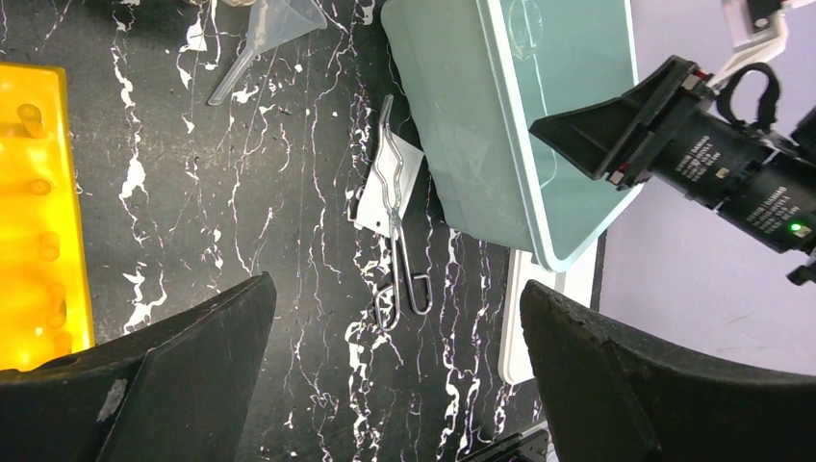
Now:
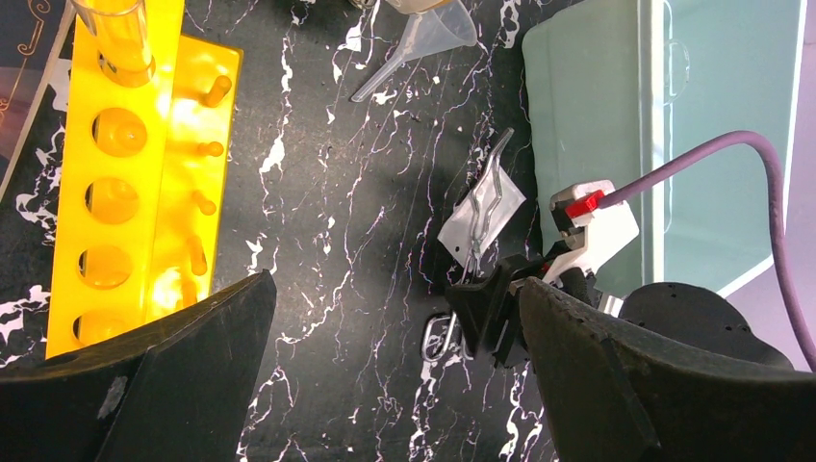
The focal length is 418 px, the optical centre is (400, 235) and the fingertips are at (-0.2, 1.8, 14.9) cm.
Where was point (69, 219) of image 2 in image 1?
out of view
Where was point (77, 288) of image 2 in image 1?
out of view
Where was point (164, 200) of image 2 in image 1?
[5, 253]
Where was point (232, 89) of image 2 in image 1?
[54, 114]
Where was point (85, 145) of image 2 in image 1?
out of view
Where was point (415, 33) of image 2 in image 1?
[264, 22]
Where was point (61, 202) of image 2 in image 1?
out of view
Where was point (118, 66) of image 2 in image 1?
out of view
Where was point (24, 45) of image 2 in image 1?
out of view
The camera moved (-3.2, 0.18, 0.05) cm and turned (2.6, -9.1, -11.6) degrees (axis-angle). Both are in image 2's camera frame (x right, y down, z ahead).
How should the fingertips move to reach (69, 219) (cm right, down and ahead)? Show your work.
Same point in image 1: out of view, so can't triangulate
Depth by eye ≈ 18.5 cm
Right of the camera ≈ -14.9 cm
Down from the camera ≈ -0.7 cm
From the fingertips = (right, down, depth) - fingertips = (-14.9, -0.7, 18.5) - (-0.2, 1.8, 14.9) = (-14.7, -2.5, 3.6) cm
Between the fingers? no
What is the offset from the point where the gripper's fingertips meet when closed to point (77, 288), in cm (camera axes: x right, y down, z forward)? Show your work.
Same point in image 1: out of view, so can't triangulate
Depth by eye ≈ 19.1 cm
Right of the camera ≈ -15.0 cm
Down from the camera ≈ 2.5 cm
From the fingertips = (right, down, depth) - fingertips = (-15.0, 2.5, 19.1) - (-0.2, 1.8, 14.9) = (-14.8, 0.7, 4.2) cm
Between the fingers? no
